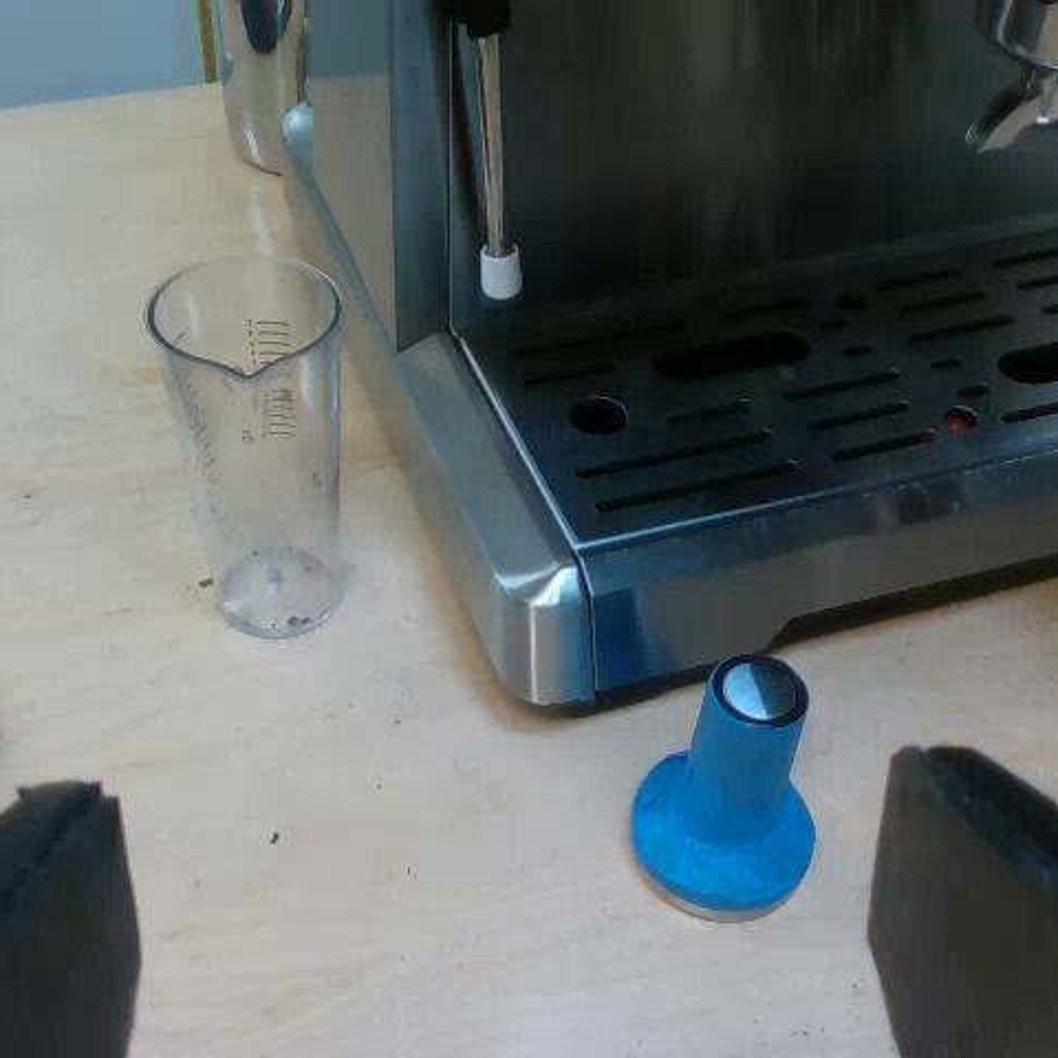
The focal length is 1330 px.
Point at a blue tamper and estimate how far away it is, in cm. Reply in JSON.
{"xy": [726, 805], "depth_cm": 34.7}
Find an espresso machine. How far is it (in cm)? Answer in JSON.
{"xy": [510, 563], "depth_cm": 38.4}
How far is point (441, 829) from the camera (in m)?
0.38
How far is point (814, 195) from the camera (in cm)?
47.0
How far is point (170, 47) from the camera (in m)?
0.88
